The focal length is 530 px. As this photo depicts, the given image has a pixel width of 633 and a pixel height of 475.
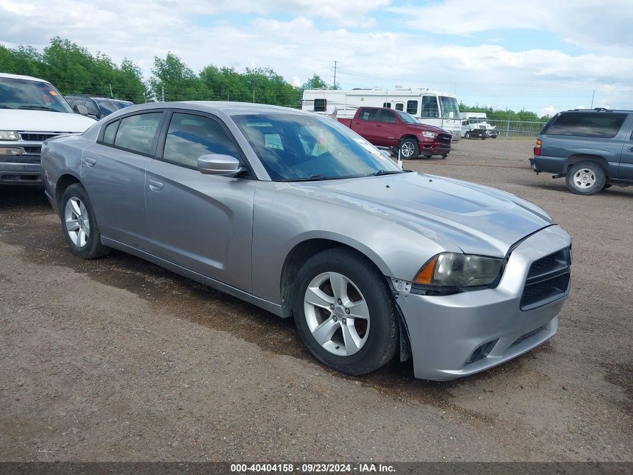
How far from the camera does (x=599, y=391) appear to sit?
3227 mm

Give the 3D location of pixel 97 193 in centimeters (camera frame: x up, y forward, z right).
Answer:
(41, 492, -204)

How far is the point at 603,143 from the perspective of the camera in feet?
38.1

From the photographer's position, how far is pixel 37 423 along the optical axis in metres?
2.70

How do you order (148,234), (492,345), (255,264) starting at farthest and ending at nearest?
1. (148,234)
2. (255,264)
3. (492,345)

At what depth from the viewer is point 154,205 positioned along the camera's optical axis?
430 centimetres

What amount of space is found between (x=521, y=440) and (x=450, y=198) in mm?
1644

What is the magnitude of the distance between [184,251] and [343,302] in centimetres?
155

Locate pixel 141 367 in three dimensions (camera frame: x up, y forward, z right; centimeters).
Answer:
(-81, 331, -110)

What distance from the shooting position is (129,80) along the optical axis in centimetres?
4825

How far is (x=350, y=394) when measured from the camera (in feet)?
10.1

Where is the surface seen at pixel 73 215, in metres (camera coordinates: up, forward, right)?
(0.22, 5.41, -2.48)

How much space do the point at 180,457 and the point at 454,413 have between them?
148cm

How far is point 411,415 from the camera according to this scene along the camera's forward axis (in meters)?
2.90

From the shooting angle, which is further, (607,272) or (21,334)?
(607,272)

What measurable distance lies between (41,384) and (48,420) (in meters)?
0.41

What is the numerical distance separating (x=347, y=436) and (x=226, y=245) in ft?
5.48

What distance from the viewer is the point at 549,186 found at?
44.2 ft

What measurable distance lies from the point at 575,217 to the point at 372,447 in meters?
7.89

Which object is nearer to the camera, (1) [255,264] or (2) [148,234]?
(1) [255,264]

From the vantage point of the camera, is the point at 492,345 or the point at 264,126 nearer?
the point at 492,345

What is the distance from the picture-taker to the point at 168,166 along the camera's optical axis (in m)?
4.26

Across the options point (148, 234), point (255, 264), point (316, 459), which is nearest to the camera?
point (316, 459)
